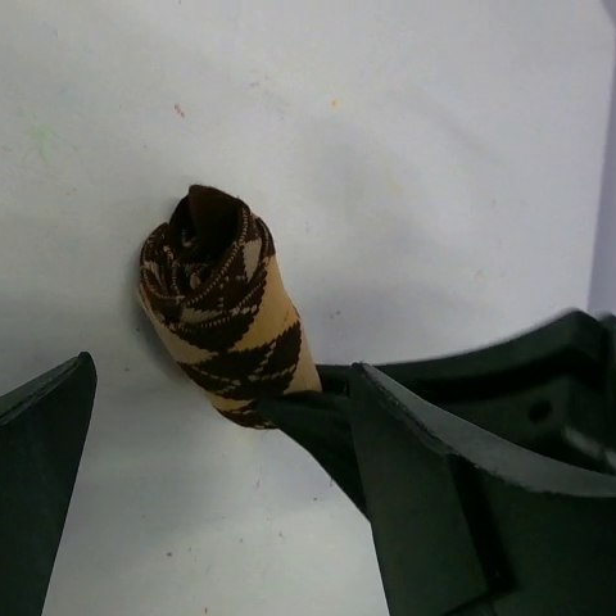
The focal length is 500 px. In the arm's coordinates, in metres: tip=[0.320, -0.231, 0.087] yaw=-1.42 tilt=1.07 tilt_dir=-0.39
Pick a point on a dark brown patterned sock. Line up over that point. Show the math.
Dark brown patterned sock: pixel (221, 311)
Going straight down, the gripper lands at: (101, 349)
Gap right in the picture ≈ 0.016 m
Gap up in the picture ≈ 0.017 m
Picture right, in the arm's axes = (cos(yaw), sin(yaw)) = (cos(-1.42), sin(-1.42)) = (0.150, -0.989)
Picture up, in the arm's axes = (-sin(yaw), cos(yaw)) = (0.989, 0.150)
Move = gap right × picture right + gap up × picture up = 0.016 × (0.150, -0.989) + 0.017 × (0.989, 0.150) = (0.019, -0.013) m
Goal = tip + move = (0.320, -0.231) + (0.019, -0.013) = (0.339, -0.244) m
Length of the move = √(0.019² + (-0.013)²) = 0.023 m
Lined up already (within 0.02 m)? 0.023 ≥ 0.02, so no
